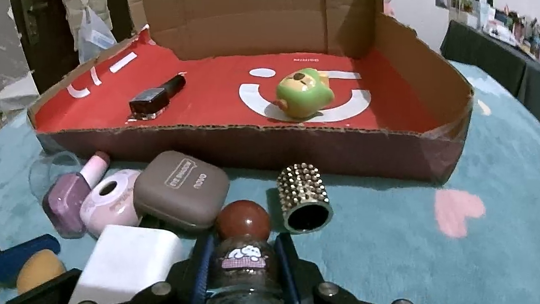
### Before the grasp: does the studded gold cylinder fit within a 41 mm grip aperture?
yes

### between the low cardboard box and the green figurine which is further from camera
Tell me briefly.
The green figurine is the more distant one.

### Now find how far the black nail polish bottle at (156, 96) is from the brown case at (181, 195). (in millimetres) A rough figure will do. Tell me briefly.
Looks like 151 mm.

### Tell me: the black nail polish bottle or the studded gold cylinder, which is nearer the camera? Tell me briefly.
Should be the studded gold cylinder.

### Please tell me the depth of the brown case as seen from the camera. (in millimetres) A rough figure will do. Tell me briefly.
About 126 mm from the camera.

